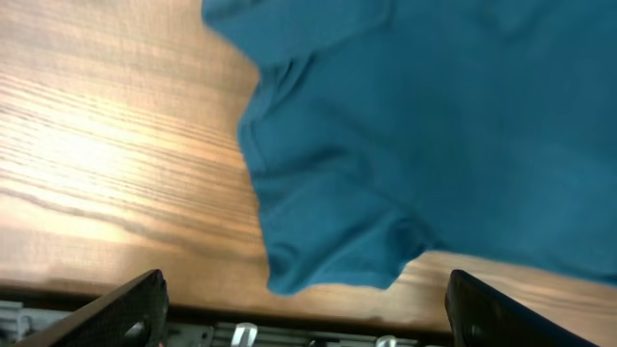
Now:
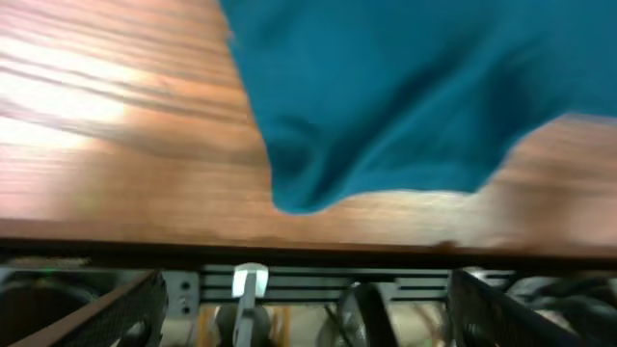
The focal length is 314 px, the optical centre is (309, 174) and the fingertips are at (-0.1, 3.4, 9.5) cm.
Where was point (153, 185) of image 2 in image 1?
[198, 272]
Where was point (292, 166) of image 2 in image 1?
[281, 268]
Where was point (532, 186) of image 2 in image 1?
[426, 286]
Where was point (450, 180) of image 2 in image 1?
[370, 281]
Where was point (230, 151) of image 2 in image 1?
[247, 257]
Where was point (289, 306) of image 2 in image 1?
out of view
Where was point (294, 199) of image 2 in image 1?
[280, 286]
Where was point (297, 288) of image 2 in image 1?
[274, 343]
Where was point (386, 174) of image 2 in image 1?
[334, 275]
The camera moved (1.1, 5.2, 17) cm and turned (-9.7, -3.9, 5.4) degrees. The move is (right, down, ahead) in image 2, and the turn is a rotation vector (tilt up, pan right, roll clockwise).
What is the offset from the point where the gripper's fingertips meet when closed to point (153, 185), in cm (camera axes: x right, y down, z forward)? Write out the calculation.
In image 1: (198, 272)
Lens distortion: small
Without the rotation = (198, 272) rotated by (9.7, 3.9, -5.4) degrees = (232, 223)
Parallax in x = 232 - 153 = 79 px
Pixels from centre = 232 - 309 = -77 px
Depth = (focal length * move right - pixels from centre * move ahead) / parallax = (314 * 1.1 - (-77) * 17) / 79 = (345.4 - (-1309)) / 79 = 1654.4 / 79 = 20.9 cm
Right of the camera = (x - centre x) * depth / focal length = (153 - 309) * 20.9 / 314 = -10.4 cm
Down from the camera = (y - centre y) * depth / focal length = (185 - 174) * 20.9 / 314 = 0.7 cm
From the fingertips = (right, down, depth) - fingertips = (-10.4, 0.7, 20.9) - (-0.1, 3.4, 9.5) = (-10.3, -2.7, 11.4) cm
Would the fingertips close on that exact spot? no
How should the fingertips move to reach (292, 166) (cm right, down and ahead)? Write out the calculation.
In image 1: (281, 268)
Lens distortion: small
Without the rotation = (281, 268) rotated by (9.7, 3.9, -5.4) degrees = (309, 213)
Parallax in y = 213 - 166 = 47 px
Pixels from centre = 213 - 174 = 39 px
Depth = (focal length * move down - pixels from centre * move ahead) / parallax = (314 * 5.2 - 39 * 17) / 47 = (1632.8 - 663) / 47 = 969.8 / 47 = 20.6 cm
Right of the camera = (x - centre x) * depth / focal length = (292 - 309) * 20.6 / 314 = -1.1 cm
Down from the camera = (y - centre y) * depth / focal length = (166 - 174) * 20.6 / 314 = -0.5 cm
From the fingertips = (right, down, depth) - fingertips = (-1.1, -0.5, 20.6) - (-0.1, 3.4, 9.5) = (-1.0, -3.9, 11.1) cm
Would the fingertips close on that exact spot? no
